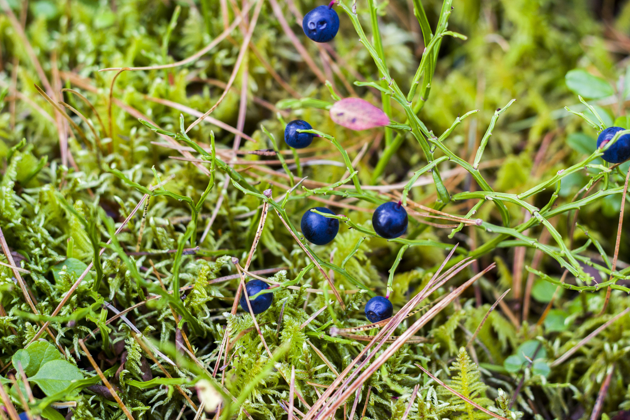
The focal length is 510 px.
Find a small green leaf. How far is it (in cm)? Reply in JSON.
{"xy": [56, 376], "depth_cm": 11.5}
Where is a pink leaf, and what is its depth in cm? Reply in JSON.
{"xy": [358, 114], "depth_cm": 10.9}
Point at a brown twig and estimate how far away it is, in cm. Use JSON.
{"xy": [313, 260], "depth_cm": 12.3}
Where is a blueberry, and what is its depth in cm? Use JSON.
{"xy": [390, 220], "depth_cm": 10.8}
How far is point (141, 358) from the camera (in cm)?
12.4
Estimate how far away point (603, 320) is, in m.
0.145
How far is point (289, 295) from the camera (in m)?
0.129
